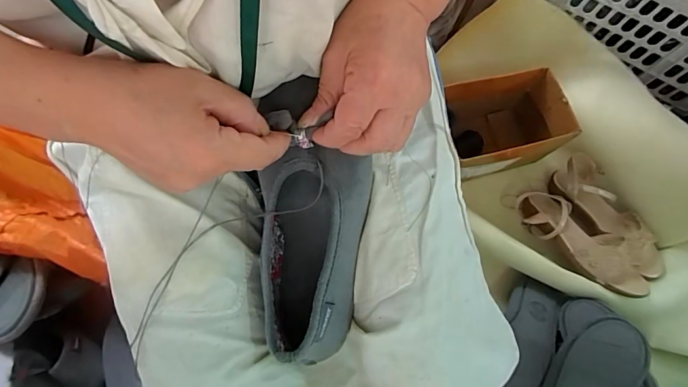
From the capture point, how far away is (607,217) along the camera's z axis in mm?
770

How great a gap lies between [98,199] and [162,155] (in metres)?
0.156

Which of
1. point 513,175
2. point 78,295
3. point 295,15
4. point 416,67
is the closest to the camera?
point 295,15

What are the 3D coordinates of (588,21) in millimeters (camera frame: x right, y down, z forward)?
(466, -327, 766)

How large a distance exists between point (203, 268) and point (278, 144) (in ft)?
0.395

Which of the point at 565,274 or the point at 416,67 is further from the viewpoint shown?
the point at 565,274

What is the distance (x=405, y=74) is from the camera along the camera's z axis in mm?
258

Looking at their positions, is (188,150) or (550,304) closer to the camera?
(188,150)

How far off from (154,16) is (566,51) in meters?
0.808

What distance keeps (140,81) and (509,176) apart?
780 millimetres

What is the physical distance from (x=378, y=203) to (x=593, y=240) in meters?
0.574

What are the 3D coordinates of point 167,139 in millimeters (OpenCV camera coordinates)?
(-102, -31, 231)

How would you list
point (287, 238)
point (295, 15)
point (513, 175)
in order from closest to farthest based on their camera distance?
point (295, 15) → point (287, 238) → point (513, 175)

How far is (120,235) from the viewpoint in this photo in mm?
332

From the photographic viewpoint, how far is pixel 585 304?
2.194ft

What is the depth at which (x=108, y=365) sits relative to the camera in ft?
1.936

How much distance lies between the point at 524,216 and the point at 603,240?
13.7 cm

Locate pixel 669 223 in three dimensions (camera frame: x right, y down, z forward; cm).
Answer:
(57.3, 5.4, 70.7)

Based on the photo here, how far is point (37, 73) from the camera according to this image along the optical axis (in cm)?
21.1

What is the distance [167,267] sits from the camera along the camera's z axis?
1.021 ft

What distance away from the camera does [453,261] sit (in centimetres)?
33.7

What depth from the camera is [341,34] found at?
0.271 metres
